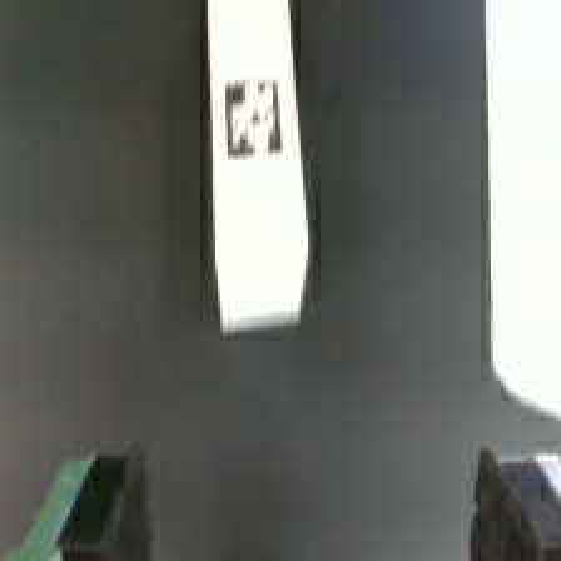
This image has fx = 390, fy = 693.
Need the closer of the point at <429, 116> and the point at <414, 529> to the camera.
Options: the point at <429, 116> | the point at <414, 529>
the point at <414, 529>

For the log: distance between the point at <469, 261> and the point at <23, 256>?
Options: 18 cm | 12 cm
18 cm

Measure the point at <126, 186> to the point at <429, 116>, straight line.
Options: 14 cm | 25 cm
14 cm

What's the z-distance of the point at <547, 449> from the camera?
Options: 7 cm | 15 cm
15 cm

